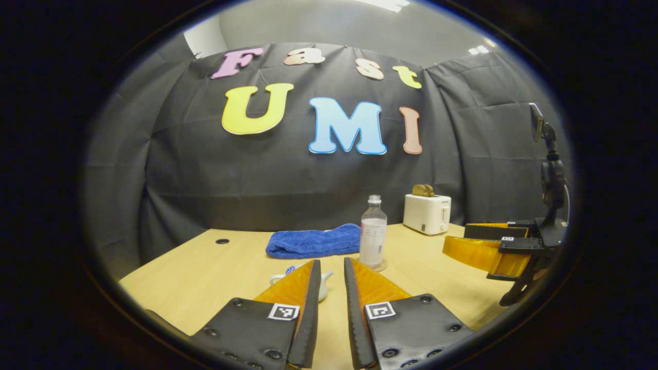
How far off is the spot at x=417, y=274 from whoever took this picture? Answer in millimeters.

Roughly 305 mm.

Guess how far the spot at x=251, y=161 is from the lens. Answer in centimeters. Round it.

I'd say 65 cm.

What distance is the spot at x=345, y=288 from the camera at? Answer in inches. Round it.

Roughly 12 in.

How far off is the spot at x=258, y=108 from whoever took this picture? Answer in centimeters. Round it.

Roughly 64 cm from the viewpoint.

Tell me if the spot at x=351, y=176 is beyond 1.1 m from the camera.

No

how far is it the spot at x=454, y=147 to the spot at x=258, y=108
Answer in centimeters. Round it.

Approximately 107 cm.

